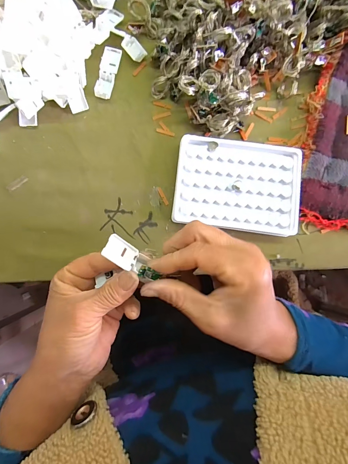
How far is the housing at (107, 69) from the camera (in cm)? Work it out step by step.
Edge pixels: (114, 47), (100, 98)
True span ≈ 6.0 cm
Span in pixels = √((114 - 100)² + (98 - 47)²) = 53 px
Focal length ≈ 280 px
Distance from the camera = focal length × true span / span in pixels = 280 × 6.0 / 53 = 31.7 cm
